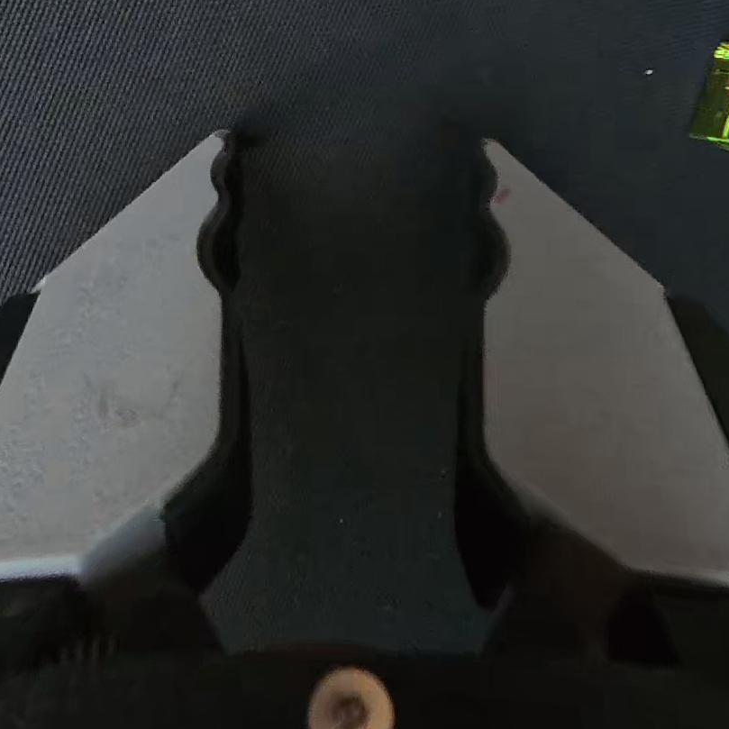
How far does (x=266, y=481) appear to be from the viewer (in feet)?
0.577

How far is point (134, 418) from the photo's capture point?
79 mm

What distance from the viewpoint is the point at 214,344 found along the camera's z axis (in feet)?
0.283

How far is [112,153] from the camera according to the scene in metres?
0.141

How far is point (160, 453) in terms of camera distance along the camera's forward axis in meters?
0.076

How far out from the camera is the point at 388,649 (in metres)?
0.200

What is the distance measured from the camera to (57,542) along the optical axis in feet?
0.227
